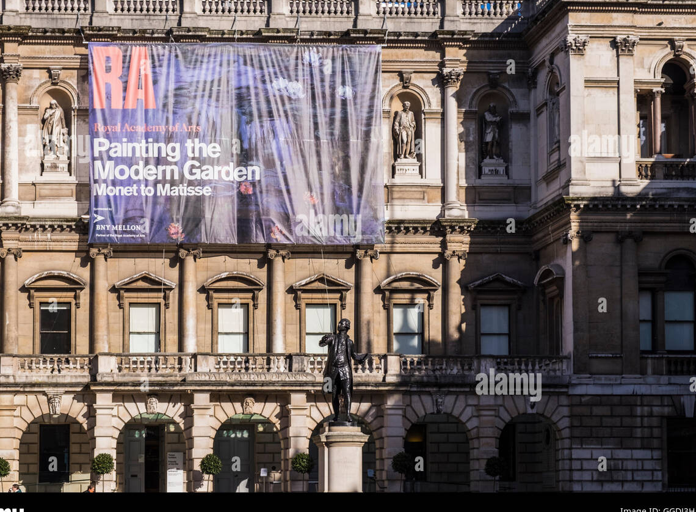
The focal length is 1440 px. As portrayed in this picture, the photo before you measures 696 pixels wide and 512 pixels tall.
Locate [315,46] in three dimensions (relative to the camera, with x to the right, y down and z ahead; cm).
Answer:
(-108, -709, 4858)

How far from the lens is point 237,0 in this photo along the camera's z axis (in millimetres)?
49258

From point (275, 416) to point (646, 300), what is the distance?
40.5ft

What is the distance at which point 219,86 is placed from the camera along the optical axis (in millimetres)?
48222

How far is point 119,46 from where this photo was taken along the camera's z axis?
48.2 m

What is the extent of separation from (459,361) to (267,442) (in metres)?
7.06

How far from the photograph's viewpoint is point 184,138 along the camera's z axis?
47.9 metres

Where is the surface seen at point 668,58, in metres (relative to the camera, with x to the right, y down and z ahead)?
(10.26, -6.33, 46.20)

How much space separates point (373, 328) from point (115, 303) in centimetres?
868

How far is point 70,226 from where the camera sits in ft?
157

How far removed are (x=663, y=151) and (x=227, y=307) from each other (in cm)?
1521

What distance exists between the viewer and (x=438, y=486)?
48.1 m

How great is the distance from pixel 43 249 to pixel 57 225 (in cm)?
95

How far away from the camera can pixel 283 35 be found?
4881 centimetres

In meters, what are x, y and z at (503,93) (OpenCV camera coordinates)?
(5.36, -5.61, 49.70)

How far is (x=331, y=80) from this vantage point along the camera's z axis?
1909 inches

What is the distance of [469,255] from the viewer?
48967mm

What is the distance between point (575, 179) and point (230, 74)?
1208cm
